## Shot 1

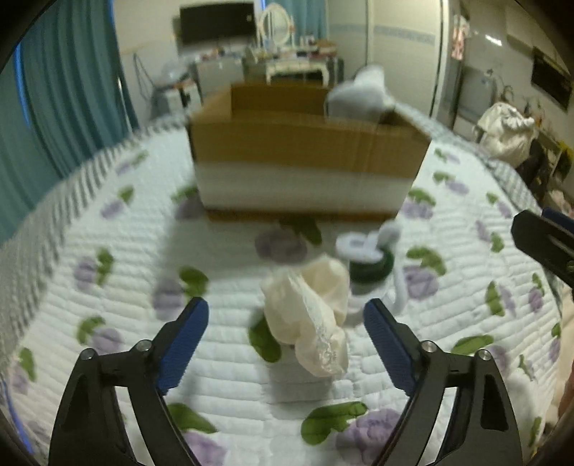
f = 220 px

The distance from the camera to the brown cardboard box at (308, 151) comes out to 16 cm.
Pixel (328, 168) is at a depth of 17 cm.
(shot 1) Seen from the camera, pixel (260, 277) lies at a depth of 19 cm.
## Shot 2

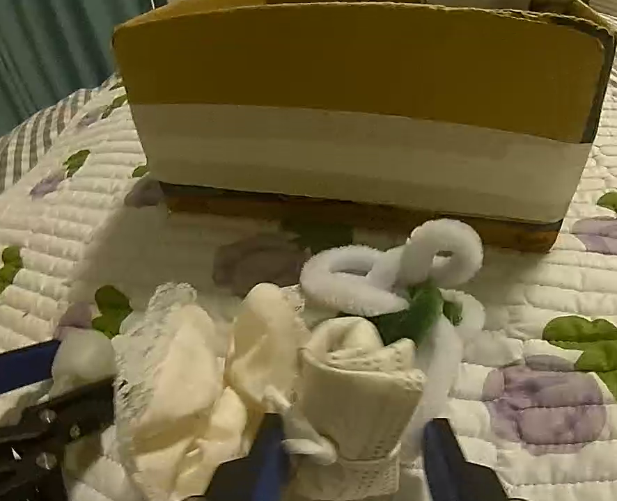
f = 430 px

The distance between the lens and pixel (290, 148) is 18 cm.
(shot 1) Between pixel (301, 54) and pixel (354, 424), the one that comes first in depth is pixel (354, 424).
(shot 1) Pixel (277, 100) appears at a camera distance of 28 cm.
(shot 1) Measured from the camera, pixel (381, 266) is 16 cm away.
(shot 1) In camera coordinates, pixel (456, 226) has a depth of 22 cm.
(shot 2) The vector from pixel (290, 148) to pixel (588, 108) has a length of 12 cm.
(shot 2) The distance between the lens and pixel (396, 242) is 20 cm.
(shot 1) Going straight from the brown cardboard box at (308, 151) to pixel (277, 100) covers 18 cm.
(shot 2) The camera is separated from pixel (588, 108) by 13 cm.
